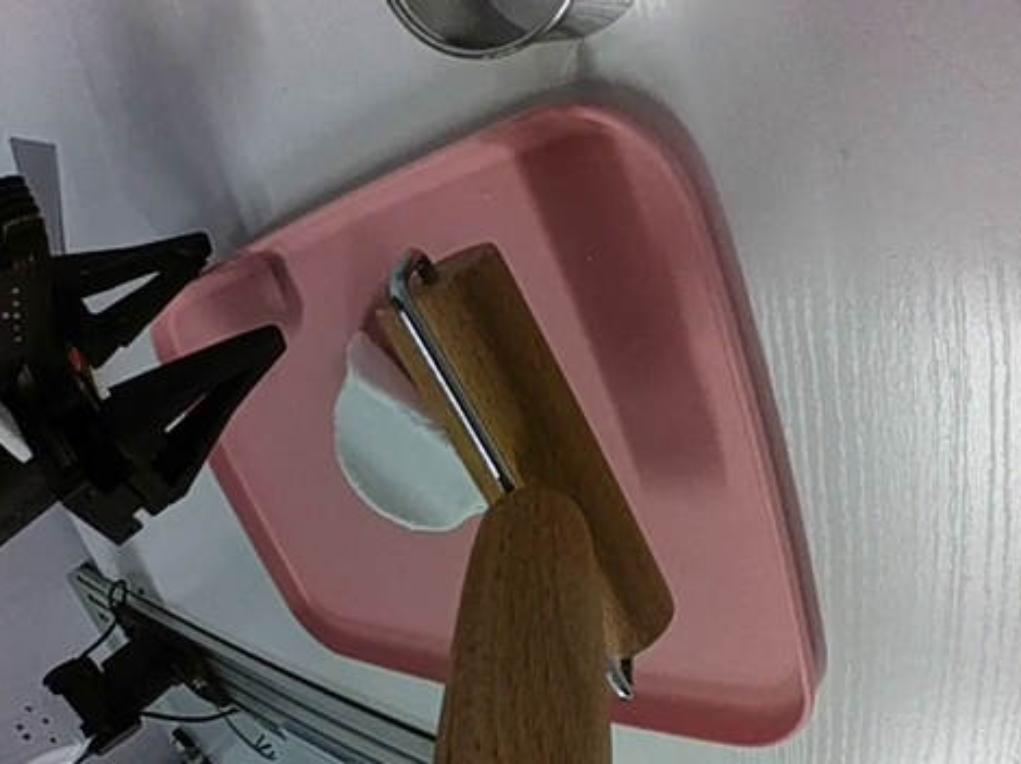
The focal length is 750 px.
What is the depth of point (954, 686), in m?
0.201
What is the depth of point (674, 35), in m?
0.156
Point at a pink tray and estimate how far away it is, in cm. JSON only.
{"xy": [591, 213], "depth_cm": 19.5}
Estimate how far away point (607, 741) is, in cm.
10.2
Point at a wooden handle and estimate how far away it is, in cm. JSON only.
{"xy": [524, 762], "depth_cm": 9.1}
